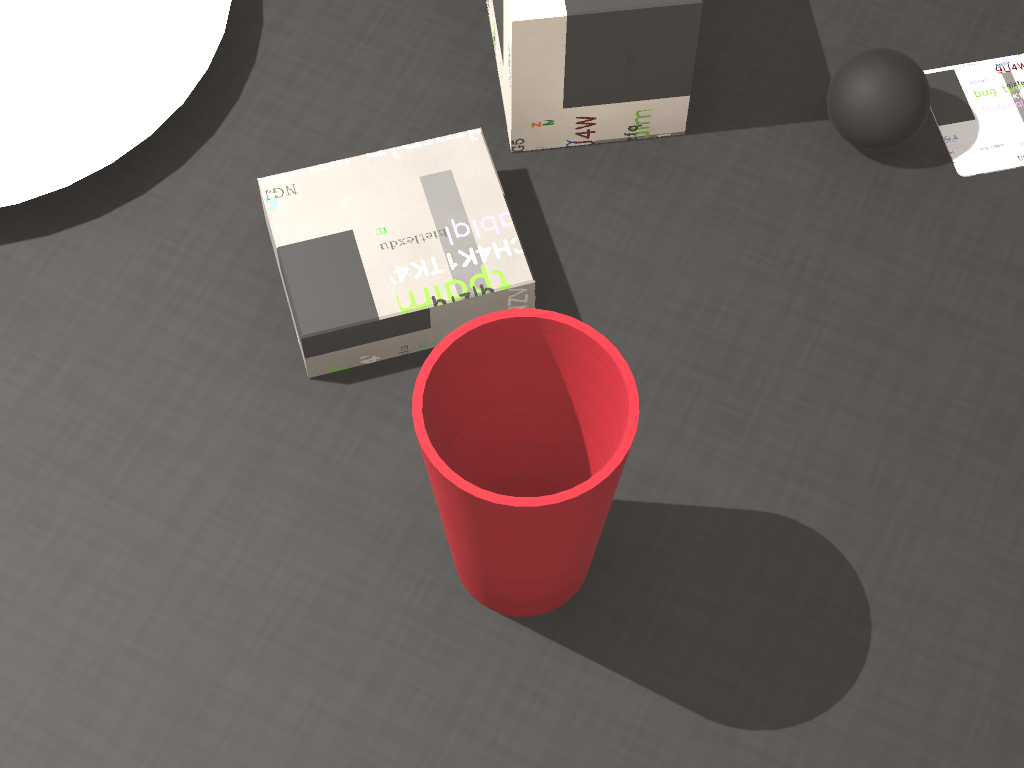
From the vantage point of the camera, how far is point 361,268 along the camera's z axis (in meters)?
0.65

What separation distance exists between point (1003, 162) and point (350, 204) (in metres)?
0.26

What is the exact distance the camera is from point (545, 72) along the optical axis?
676 millimetres

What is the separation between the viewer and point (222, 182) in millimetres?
709

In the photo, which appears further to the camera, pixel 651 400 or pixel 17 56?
pixel 17 56

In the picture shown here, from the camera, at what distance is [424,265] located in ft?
2.15

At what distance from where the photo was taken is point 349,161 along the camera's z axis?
0.68 m

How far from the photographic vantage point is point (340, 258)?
0.66 meters

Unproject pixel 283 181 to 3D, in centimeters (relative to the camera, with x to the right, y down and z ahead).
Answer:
(-8.5, -7.5, 67.4)

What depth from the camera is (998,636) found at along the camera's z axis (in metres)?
0.62

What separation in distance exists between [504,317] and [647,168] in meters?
0.18

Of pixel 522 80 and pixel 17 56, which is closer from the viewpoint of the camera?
pixel 522 80

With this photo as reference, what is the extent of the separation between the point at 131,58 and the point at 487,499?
30.3 centimetres

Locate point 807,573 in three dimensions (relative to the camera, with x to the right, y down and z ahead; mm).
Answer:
(102, 66, 627)

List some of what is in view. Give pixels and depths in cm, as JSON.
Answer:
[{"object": "cup", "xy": [524, 440], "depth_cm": 60.9}]

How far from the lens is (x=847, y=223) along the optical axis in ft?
2.30

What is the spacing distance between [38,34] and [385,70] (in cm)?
14.3

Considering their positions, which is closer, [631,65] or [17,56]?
[631,65]
